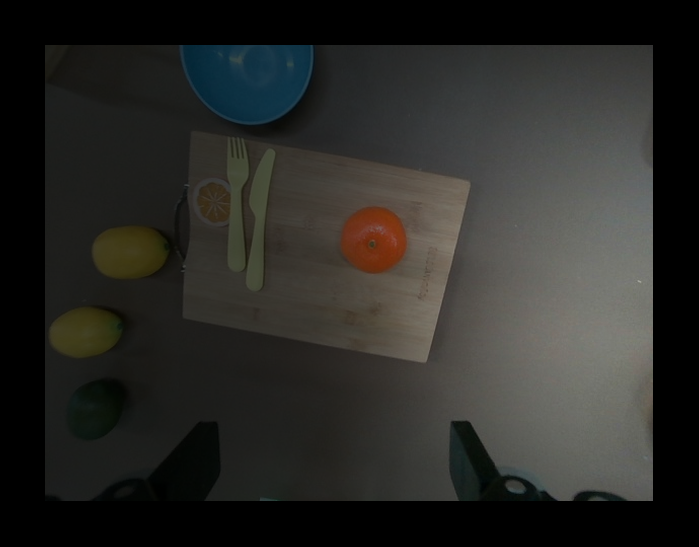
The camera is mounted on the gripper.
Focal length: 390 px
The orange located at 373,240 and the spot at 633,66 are 341 millimetres apart.
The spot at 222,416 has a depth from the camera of 572 millimetres.
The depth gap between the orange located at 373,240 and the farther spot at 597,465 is 129 millimetres.
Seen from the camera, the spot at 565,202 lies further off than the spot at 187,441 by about 331 millimetres.
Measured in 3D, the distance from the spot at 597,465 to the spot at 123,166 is 761 millimetres.
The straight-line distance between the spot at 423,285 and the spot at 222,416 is 348 millimetres.
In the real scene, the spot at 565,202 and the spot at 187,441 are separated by 477 millimetres, point to point.
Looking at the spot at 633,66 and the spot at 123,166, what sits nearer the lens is the spot at 633,66.
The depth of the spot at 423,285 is 488 millimetres.
